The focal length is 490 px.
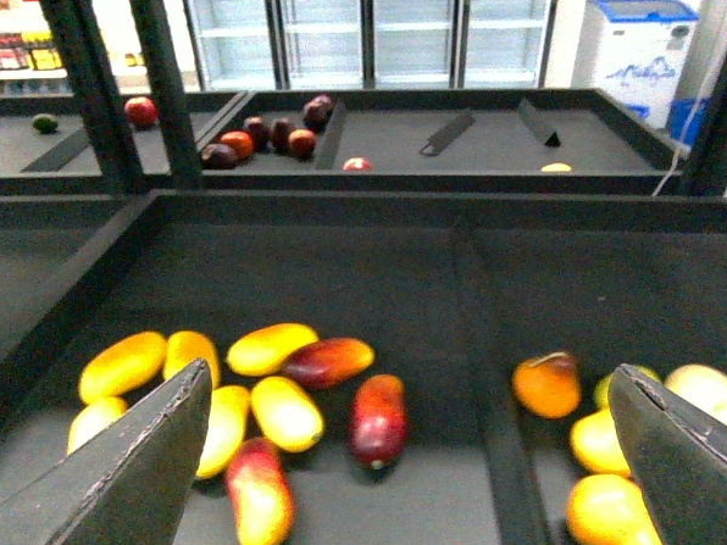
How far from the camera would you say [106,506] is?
0.220ft

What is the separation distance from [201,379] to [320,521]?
43.2 cm

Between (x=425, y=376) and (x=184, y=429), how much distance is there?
0.563 meters

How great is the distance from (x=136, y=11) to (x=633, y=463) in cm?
98.6

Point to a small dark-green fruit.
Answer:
(45, 123)

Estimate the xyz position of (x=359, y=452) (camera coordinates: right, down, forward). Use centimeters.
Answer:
(-0.4, 18.7, 50.4)

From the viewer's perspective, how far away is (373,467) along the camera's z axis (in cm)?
50.4

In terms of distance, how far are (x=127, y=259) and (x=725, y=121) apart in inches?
43.09

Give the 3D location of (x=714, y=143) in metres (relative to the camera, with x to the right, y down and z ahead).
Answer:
(0.652, -0.241, 0.884)

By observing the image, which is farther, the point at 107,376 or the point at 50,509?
the point at 107,376

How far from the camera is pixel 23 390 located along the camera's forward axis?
617mm

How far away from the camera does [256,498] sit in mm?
452

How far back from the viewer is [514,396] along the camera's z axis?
584 mm

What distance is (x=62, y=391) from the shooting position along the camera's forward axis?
2.038 ft

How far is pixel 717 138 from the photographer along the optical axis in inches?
34.58

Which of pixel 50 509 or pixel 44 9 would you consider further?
pixel 44 9

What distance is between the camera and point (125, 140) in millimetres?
968
